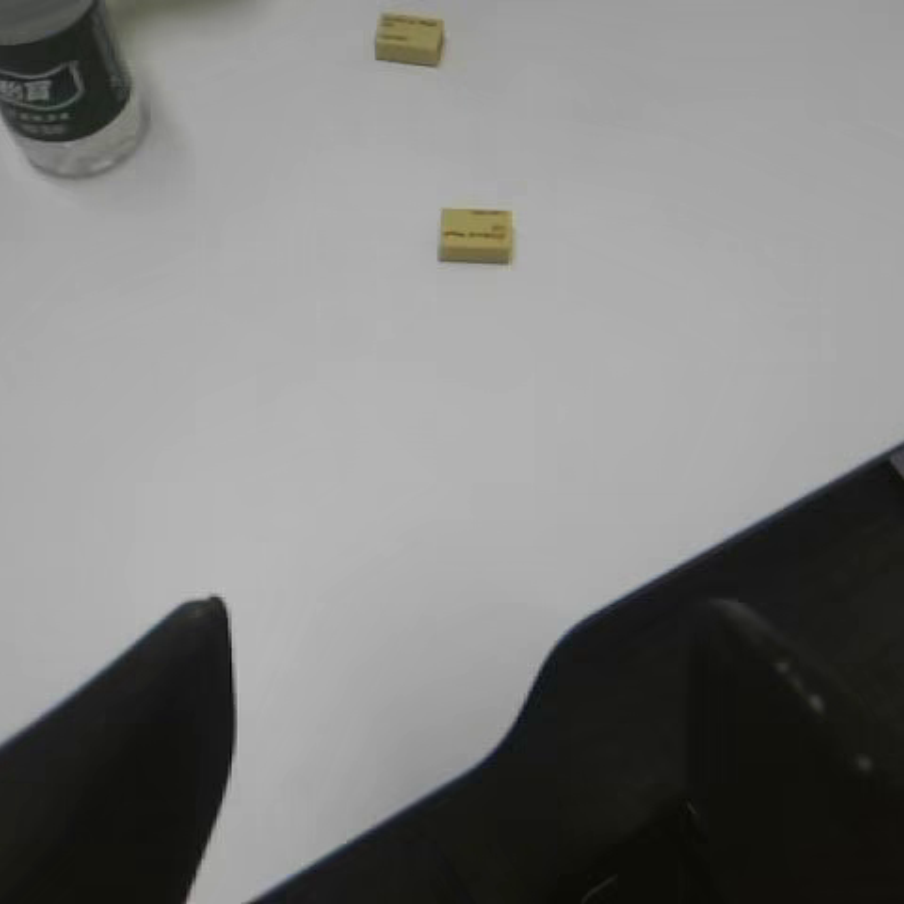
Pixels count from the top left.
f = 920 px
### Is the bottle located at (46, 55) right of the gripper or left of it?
I'm going with left.

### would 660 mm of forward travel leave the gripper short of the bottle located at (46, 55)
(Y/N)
N

